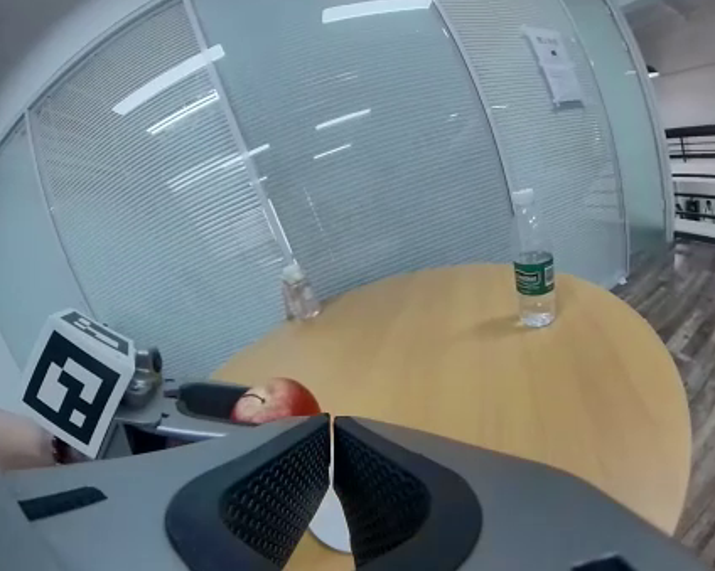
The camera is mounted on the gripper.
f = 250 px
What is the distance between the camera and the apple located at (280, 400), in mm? 188mm
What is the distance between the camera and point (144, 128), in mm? 754mm
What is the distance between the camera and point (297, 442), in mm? 79mm
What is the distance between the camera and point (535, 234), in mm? 345mm
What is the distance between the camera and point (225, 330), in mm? 1013mm
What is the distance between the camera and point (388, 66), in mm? 877mm
